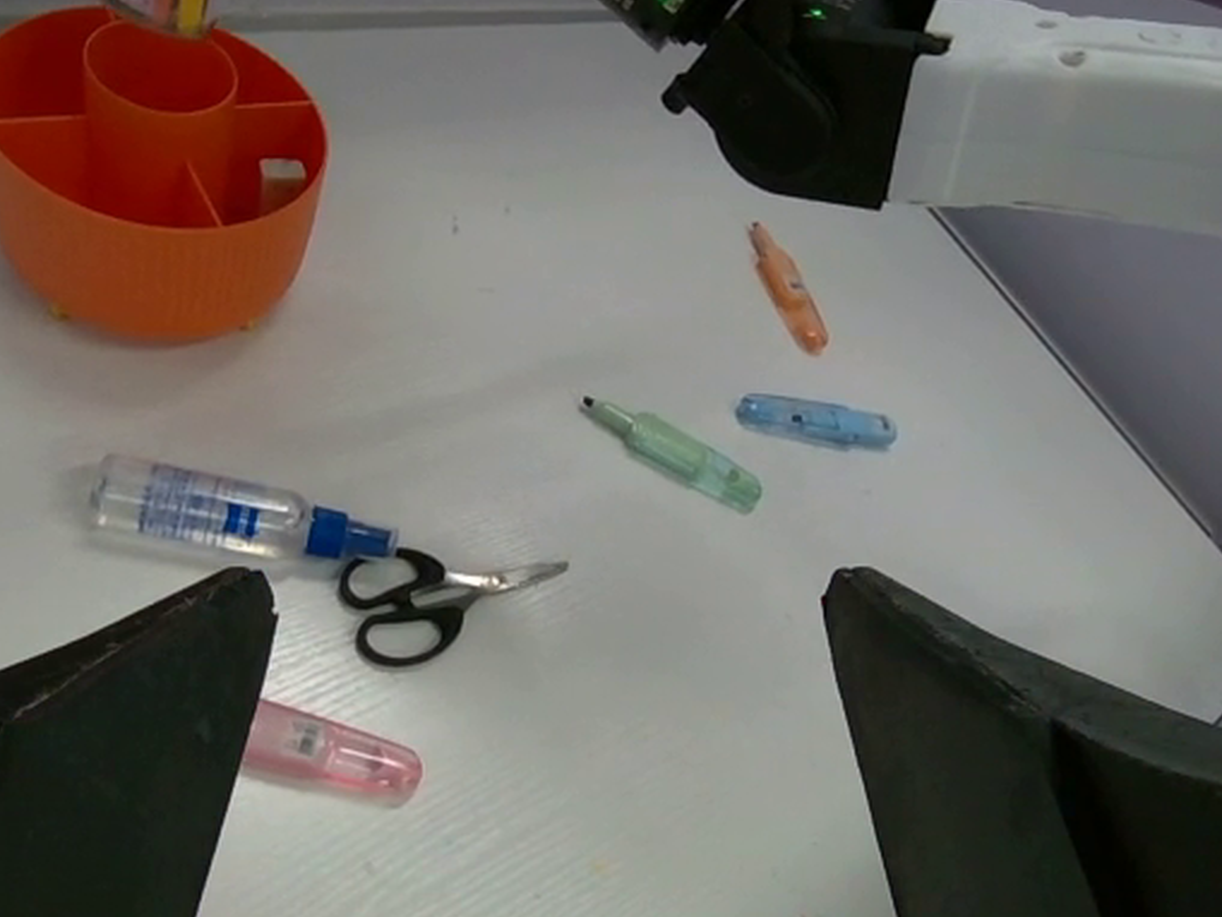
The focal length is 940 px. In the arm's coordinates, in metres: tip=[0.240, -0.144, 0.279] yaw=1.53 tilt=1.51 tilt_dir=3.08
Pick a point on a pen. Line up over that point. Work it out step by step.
Pen: at (654, 440)
Spot straight below the gripper: (315, 910)
Error right in the image ≈ 0.149 m
Error up in the image ≈ 0.256 m
Image right, in the arm's axes = (cos(yaw), sin(yaw)) = (cos(1.53), sin(1.53)) = (0.041, 0.999)
Image up, in the arm's axes = (-sin(yaw), cos(yaw)) = (-0.999, 0.041)
Move = error right * image right + error up * image up = 0.149 * (0.041, 0.999) + 0.256 * (-0.999, 0.041) = (-0.250, 0.159) m
New position = tip + move = (0.240, -0.144) + (-0.250, 0.159) = (-0.010, 0.015) m
Length of the move = sqrt((-0.250)^2 + 0.159^2) = 0.296 m
Lined up to begin with (within 0.02 m)? 0.296 >= 0.02, so no
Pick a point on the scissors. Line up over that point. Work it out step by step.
Scissors: at (435, 601)
Spot straight below the gripper: (315, 910)
Error right in the image ≈ 0.034 m
Error up in the image ≈ 0.138 m
Image right, in the arm's axes = (cos(yaw), sin(yaw)) = (cos(1.53), sin(1.53)) = (0.041, 0.999)
Image up, in the arm's axes = (-sin(yaw), cos(yaw)) = (-0.999, 0.041)
Move = error right * image right + error up * image up = 0.034 * (0.041, 0.999) + 0.138 * (-0.999, 0.041) = (-0.136, 0.040) m
New position = tip + move = (0.240, -0.144) + (-0.136, 0.040) = (0.104, -0.104) m
Length of the move = sqrt((-0.136)^2 + 0.040^2) = 0.142 m
Lined up to begin with (within 0.02 m)? 0.142 >= 0.02, so no
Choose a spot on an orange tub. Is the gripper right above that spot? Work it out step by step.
Orange tub: at (126, 135)
Spot straight below the gripper: (315, 910)
Error right in the image ≈ -0.136 m
Error up in the image ≈ 0.270 m
Image right, in the arm's axes = (cos(yaw), sin(yaw)) = (cos(1.53), sin(1.53)) = (0.041, 0.999)
Image up, in the arm's axes = (-sin(yaw), cos(yaw)) = (-0.999, 0.041)
Move = error right * image right + error up * image up = -0.136 * (0.041, 0.999) + 0.270 * (-0.999, 0.041) = (-0.275, -0.125) m
New position = tip + move = (0.240, -0.144) + (-0.275, -0.125) = (-0.035, -0.269) m
Length of the move = sqrt((-0.275)^2 + (-0.125)^2) = 0.302 m
Lined up (within 0.02 m)? 0.302 >= 0.02, so no
